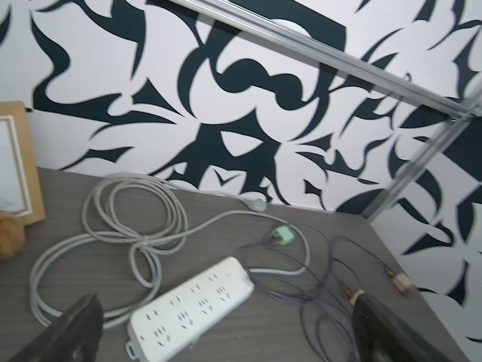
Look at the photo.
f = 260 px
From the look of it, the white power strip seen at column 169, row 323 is 15.4 inches from the camera.
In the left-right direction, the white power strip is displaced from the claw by 3.1 inches to the left.
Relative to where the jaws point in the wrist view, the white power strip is 11.4 inches down.
